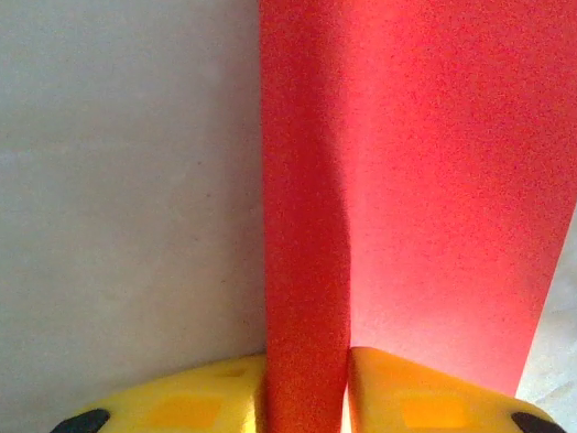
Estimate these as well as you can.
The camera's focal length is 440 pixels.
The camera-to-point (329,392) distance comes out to 8.2 cm.
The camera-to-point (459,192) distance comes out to 9.1 cm.
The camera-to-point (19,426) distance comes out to 7.3 cm.
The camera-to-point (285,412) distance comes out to 8.1 cm.
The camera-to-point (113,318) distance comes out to 7.3 cm.
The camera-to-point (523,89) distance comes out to 8.8 cm.
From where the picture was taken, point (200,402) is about 7.2 cm away.
